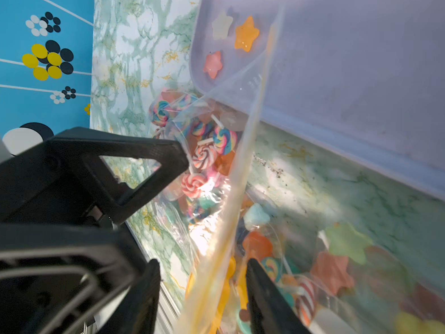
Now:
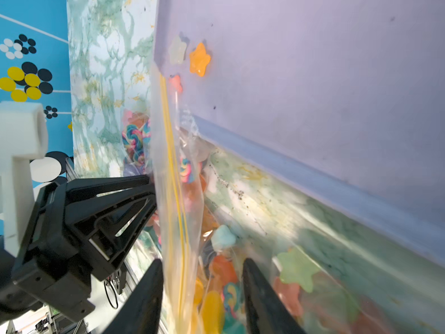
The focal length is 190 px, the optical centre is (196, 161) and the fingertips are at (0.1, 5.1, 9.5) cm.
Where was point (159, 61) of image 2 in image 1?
[200, 37]
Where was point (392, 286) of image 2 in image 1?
out of view
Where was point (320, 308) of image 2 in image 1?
[374, 279]
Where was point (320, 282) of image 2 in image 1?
[373, 255]
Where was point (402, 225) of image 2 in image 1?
out of view
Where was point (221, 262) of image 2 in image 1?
[258, 237]
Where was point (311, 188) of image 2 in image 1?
[369, 160]
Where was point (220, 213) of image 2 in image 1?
[254, 192]
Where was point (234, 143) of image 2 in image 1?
[279, 118]
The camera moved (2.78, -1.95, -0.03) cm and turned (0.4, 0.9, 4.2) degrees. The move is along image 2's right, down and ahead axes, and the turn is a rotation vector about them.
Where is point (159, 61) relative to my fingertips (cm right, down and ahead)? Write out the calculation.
Same point in image 1: (200, 37)
Lens distortion: small
Without the rotation = (200, 37) rotated by (-0.4, -0.9, -4.2) degrees = (188, 39)
Parallax in x = 188 - 159 = 29 px
Pixels from centre = 188 - 196 = -8 px
Depth = (focal length * move right - pixels from centre * move ahead) / parallax = (190 * 2.78 - (-8) * (-0.03)) / 29 = (528.2 - 0.24) / 29 = 527.96 / 29 = 18.2 cm
Right of the camera ≈ -3.6 cm
Down from the camera ≈ -9.0 cm
Offset = (right, down, depth) - fingertips = (-3.6, -9.0, 18.2) - (0.1, 5.1, 9.5) = (-3.7, -14.1, 8.7) cm
Between the fingers? no
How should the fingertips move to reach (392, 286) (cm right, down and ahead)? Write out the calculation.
Same point in image 1: out of view, so can't triangulate
Depth by eye ≈ 9.2 cm
Right of the camera ≈ 9.5 cm
Down from the camera ≈ 5.7 cm
Offset = (right, down, depth) - fingertips = (9.5, 5.7, 9.2) - (0.1, 5.1, 9.5) = (9.4, 0.6, -0.3) cm
Between the fingers? no
